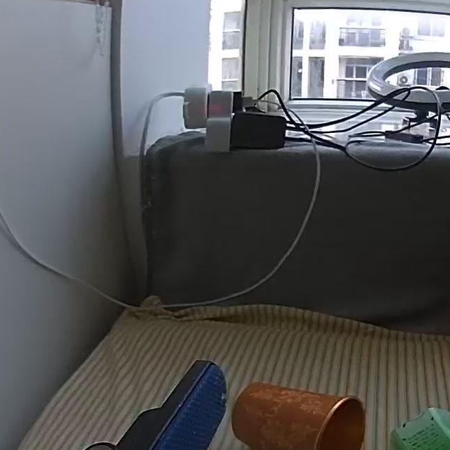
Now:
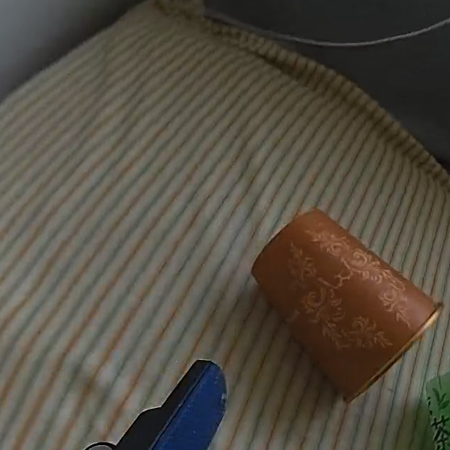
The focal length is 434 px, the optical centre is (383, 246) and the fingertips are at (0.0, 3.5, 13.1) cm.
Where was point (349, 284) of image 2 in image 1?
[281, 409]
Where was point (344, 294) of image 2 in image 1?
[280, 416]
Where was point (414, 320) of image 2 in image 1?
[323, 410]
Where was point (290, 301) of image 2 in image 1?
[261, 441]
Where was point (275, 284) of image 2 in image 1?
[253, 437]
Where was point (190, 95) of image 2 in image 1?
[172, 361]
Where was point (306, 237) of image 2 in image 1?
[250, 397]
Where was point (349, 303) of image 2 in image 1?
[284, 419]
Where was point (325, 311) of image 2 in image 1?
[275, 431]
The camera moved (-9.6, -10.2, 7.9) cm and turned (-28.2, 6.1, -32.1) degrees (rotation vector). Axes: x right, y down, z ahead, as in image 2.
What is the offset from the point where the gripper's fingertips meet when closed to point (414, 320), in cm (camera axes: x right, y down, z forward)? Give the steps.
Match in image 1: (323, 410)
Lens distortion: large, but it mostly cancels out here
Corrected for the turn = (323, 410) rotated by (28.2, -6.1, 32.1) degrees = (261, 132)
Disparity in y = 132 - 320 = -188 px
Pixels from centre = 132 - 246 = -114 px
Depth = (focal length * move down - pixels from centre * move ahead) / disparity = (434 * (-10.2) - (-114) * 7.9) / (-188) = (-4426.8 - (-900.6)) / (-188) = -3526.2 / (-188) = 18.8 cm
Right of the camera = (x - centre x) * depth / focal length = (414 - 383) * 18.8 / 434 = 1.3 cm
Down from the camera = (y - centre y) * depth / focal length = (320 - 246) * 18.8 / 434 = 3.2 cm
From the fingertips = (right, down, depth) - fingertips = (1.3, 3.2, 18.8) - (0.0, 3.5, 13.1) = (1.3, -0.3, 5.7) cm
If I closed now, would that point be between the fingertips? no
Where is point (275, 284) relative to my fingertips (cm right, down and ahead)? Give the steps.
Match in image 1: (253, 437)
Lens distortion: large, but it mostly cancels out here
Corrected for the turn = (253, 437) rotated by (28.2, -6.1, 32.1) degrees = (185, 116)
Disparity in y = 116 - 284 = -168 px
Pixels from centre = 116 - 246 = -130 px
Depth = (focal length * move down - pixels from centre * move ahead) / disparity = (434 * (-10.2) - (-130) * 7.9) / (-168) = (-4426.8 - (-1027)) / (-168) = -3399.8 / (-168) = 20.2 cm
Right of the camera = (x - centre x) * depth / focal length = (275 - 383) * 20.2 / 434 = -5.0 cm
Down from the camera = (y - centre y) * depth / focal length = (284 - 246) * 20.2 / 434 = 1.8 cm
From the fingertips = (right, down, depth) - fingertips = (-5.0, 1.8, 20.2) - (0.0, 3.5, 13.1) = (-5.0, -1.7, 7.1) cm
If I closed now, would that point be between the fingertips? no
